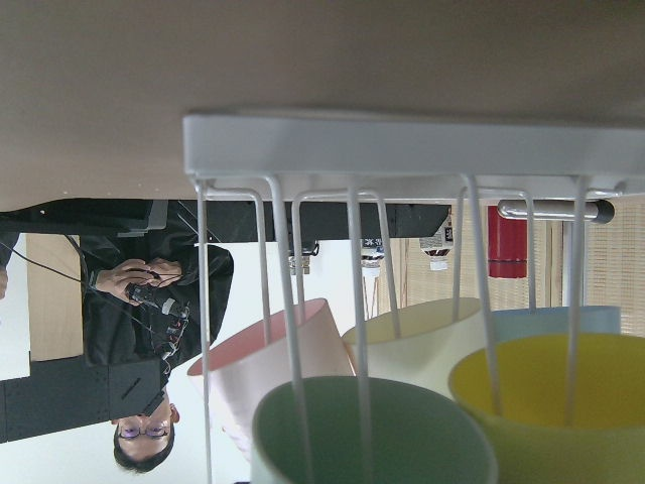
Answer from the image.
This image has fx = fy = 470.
Identify whichever of the surface at (278, 212) and the surface at (69, 39) lies farther from the camera.
surface at (278, 212)

distance the surface at (50, 346) and the surface at (14, 229)
(Unit: millimeters)
604

The surface at (50, 346) is how far from the camera, in millimeters?
933

How much more depth does the surface at (371, 404) have than the surface at (468, 62), in millimeters?
87

